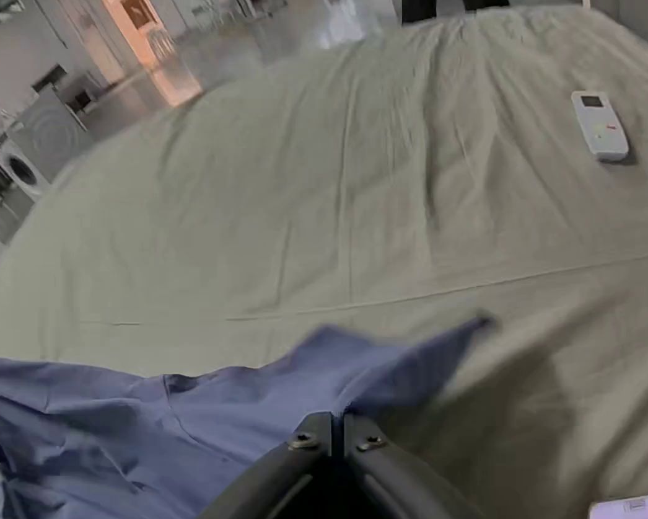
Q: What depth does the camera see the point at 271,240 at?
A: about 16.4 inches
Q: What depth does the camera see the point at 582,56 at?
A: about 17.4 inches
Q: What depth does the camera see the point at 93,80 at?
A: about 227.3 inches
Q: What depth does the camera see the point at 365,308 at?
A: about 12.3 inches
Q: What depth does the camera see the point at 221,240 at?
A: about 17.7 inches
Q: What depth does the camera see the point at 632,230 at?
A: about 9.8 inches
